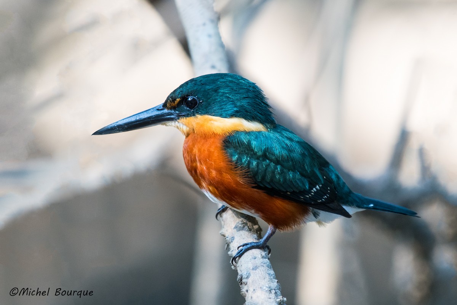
- distance from camera to the american pygmy kingfisher: 17.5 centimeters
- width of the american pygmy kingfisher: 3.7 centimeters
